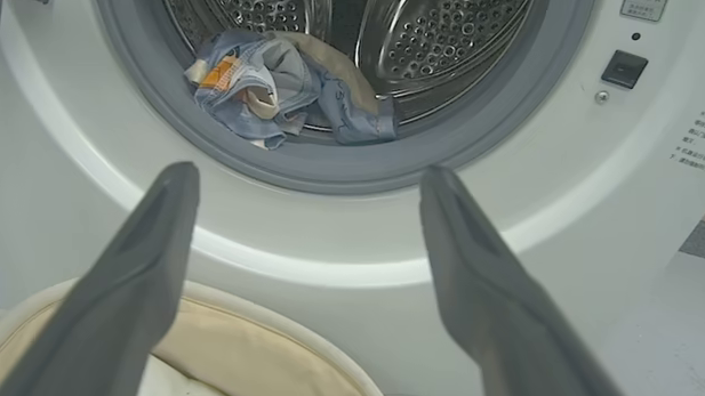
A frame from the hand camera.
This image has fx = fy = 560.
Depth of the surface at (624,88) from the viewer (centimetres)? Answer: Depth: 37.2 centimetres.
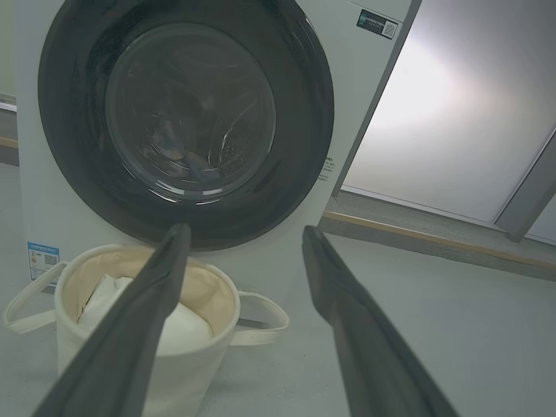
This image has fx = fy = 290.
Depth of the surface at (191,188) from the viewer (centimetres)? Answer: Depth: 59.5 centimetres.
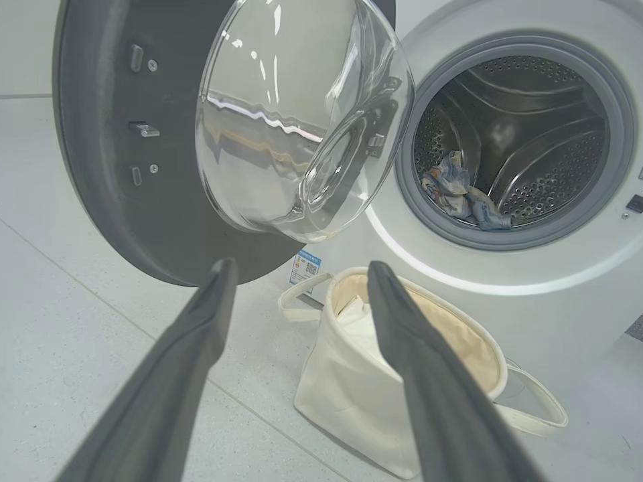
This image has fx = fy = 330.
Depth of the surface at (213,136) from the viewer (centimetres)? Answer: Depth: 28.8 centimetres.
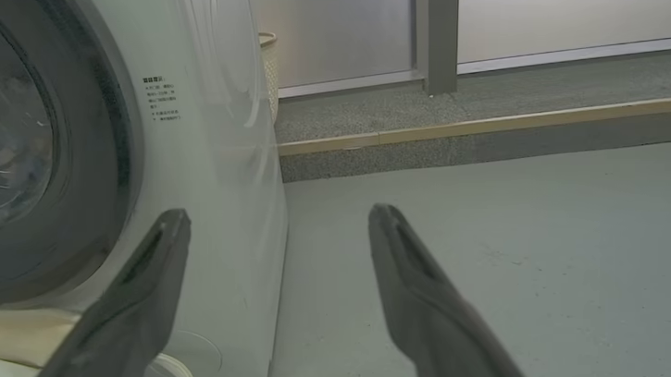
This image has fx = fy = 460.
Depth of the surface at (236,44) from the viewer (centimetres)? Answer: Depth: 60.7 centimetres.
